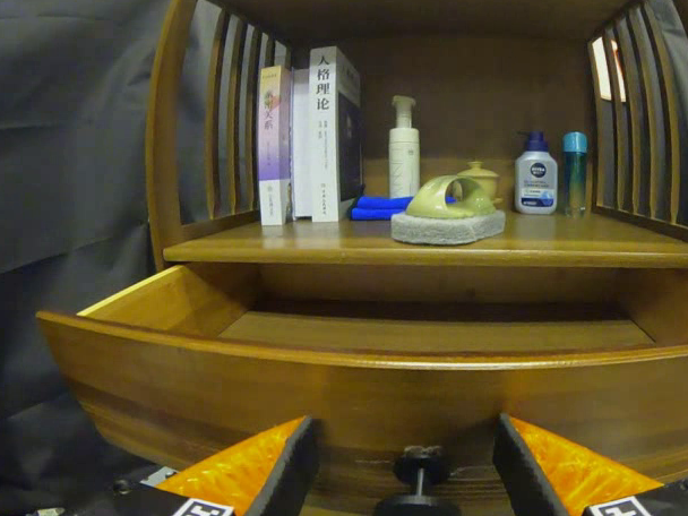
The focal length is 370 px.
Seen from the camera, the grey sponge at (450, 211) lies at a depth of 0.282 metres.
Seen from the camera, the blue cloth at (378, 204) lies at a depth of 0.447 metres.
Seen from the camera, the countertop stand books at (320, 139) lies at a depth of 0.430 metres.
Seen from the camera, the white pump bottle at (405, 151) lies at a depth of 0.479 metres.
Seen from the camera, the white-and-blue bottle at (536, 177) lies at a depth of 0.452 metres.
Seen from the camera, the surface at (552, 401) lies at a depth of 0.117 metres.
